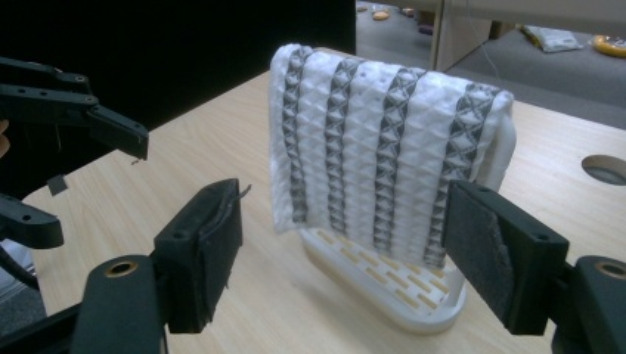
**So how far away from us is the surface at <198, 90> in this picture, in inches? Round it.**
49

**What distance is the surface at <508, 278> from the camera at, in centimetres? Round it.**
7

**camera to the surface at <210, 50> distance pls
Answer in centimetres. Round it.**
121

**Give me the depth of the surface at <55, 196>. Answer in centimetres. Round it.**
44

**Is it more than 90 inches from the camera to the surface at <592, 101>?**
No

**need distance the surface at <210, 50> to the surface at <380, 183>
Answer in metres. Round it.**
1.20

